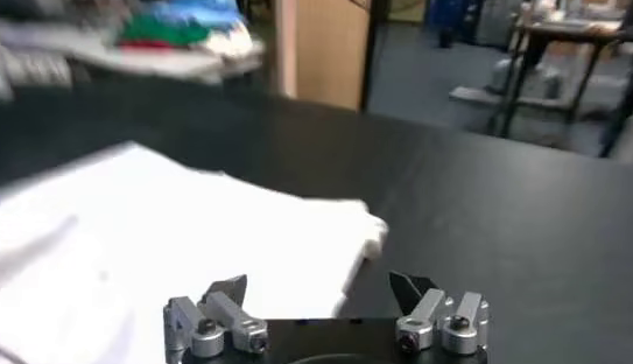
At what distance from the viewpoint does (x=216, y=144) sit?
0.553 m

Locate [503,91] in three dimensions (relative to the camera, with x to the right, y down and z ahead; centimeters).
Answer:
(167.0, -80.8, 351.7)

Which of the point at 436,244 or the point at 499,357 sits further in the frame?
the point at 436,244

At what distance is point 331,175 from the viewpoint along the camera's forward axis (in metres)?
0.464

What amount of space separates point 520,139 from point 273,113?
95.11 inches

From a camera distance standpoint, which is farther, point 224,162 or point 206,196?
point 224,162

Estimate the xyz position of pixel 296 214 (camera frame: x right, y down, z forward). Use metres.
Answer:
(-0.020, 0.031, 0.374)

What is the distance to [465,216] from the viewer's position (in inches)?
15.17

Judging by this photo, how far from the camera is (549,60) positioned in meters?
3.420

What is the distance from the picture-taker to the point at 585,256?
0.333 m

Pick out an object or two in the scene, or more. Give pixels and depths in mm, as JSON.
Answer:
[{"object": "white shirt", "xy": [161, 239], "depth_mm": 336}]

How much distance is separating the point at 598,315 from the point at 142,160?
490mm

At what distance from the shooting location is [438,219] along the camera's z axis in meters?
0.382

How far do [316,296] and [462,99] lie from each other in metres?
3.516

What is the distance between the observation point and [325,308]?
267 millimetres

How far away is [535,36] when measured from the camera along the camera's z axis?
1885 mm

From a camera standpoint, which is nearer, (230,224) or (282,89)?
(230,224)

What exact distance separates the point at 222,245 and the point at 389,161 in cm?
25.5
